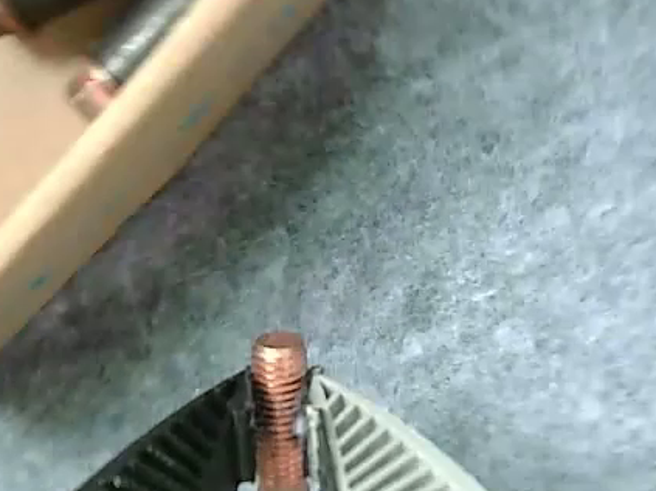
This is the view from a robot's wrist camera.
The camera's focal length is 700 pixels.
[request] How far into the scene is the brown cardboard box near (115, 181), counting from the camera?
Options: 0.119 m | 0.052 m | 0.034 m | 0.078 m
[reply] 0.119 m
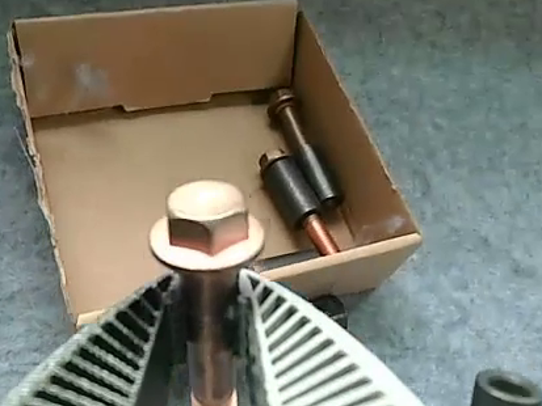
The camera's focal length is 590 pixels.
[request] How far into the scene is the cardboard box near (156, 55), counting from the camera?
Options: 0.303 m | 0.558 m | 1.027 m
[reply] 0.303 m
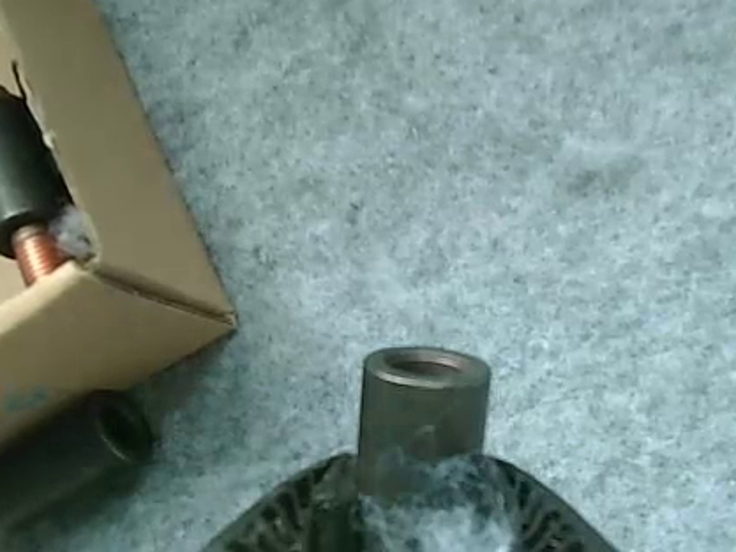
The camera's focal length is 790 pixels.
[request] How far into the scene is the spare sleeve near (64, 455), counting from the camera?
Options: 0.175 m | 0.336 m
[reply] 0.175 m
